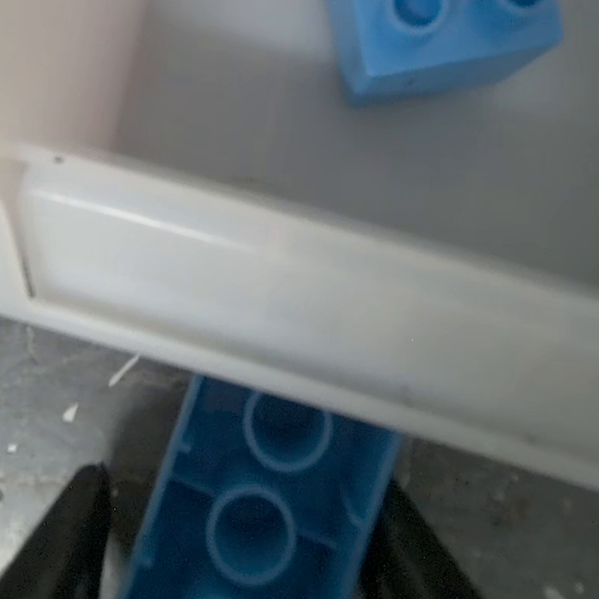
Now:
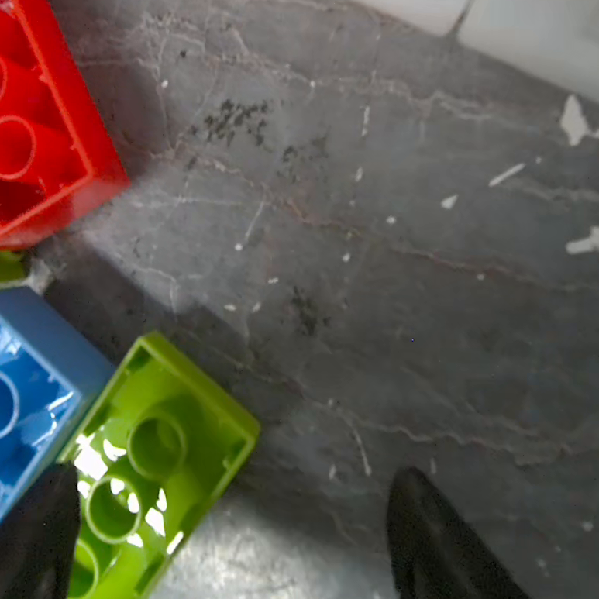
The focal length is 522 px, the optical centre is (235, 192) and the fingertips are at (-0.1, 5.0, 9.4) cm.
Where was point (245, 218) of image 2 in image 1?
out of view
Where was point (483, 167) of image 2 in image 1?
[99, 367]
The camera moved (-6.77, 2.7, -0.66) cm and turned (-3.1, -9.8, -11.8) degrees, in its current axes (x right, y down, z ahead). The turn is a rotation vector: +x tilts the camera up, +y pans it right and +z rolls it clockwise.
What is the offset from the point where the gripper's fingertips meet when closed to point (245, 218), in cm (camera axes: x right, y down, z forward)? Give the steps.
Match in image 1: out of view, so can't triangulate
Depth ≈ 12.3 cm
Right of the camera = (x - centre x) · depth / focal length = (245 - 235) · 12.3 / 522 = 0.2 cm
Down from the camera = (y - centre y) · depth / focal length = (218 - 192) · 12.3 / 522 = 0.6 cm
From the fingertips = (right, down, depth) - fingertips = (0.2, 0.6, 12.3) - (-0.1, 5.0, 9.4) = (0.3, -4.4, 2.9) cm
Between the fingers? no
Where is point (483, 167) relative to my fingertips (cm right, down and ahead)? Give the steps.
Match in image 1: (99, 367)
Lens distortion: small
Without the rotation = (99, 367) rotated by (3.1, 9.8, 11.8) degrees = (164, 310)
Disparity in x = 164 - 483 = -319 px
Pixels from centre = 164 - 235 = -71 px
Depth = (focal length · move right - pixels from centre · move ahead) / disparity = (522 · (-6.77) - (-71) · (-0.66)) / (-319) = (-3533.94 - 46.86) / (-319) = -3580.8 / (-319) = 11.2 cm
Right of the camera = (x - centre x) · depth / focal length = (483 - 235) · 11.2 / 522 = 5.3 cm
Down from the camera = (y - centre y) · depth / focal length = (167 - 192) · 11.2 / 522 = -0.5 cm
From the fingertips = (right, down, depth) - fingertips = (5.3, -0.5, 11.2) - (-0.1, 5.0, 9.4) = (5.4, -5.5, 1.8) cm
Between the fingers? no
